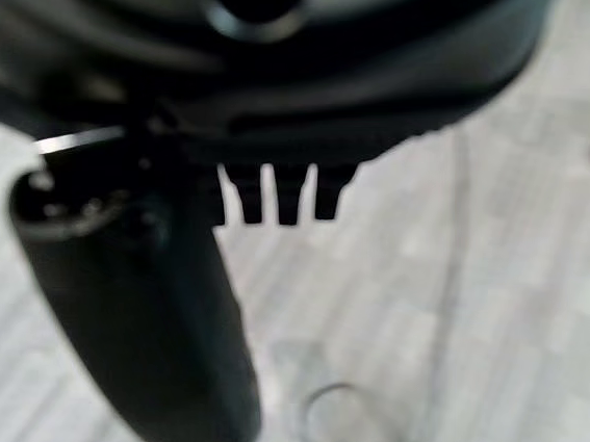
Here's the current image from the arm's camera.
[request] Can you tell how far the spot at pixel column 307, row 18 is from the camera? Answer in centimeters. Roughly is fine. Say it as you would aloud.
[reply] Five centimetres
[request] State how much farther from the camera the spot at pixel column 295, row 435 is than the spot at pixel column 526, row 52. Answer in centimeters. Roughly is fine. Say it as you would aloud.
[reply] Fifty-three centimetres
[request] How far off is the spot at pixel column 68, row 338 from whoever took this picture? Answer in centimeters. Roughly is fine. Say it as you would aloud.
[reply] Five centimetres
[request] What's the range from the camera to the spot at pixel column 436, row 120? Answer in centimeters. Roughly is fine. Say it as you would aloud.
[reply] Six centimetres
[request] Depth to the spot at pixel column 14, row 414, please. Answer in centimeters. Roughly is fine. Say it as you would aloud.
[reply] Fifty-nine centimetres
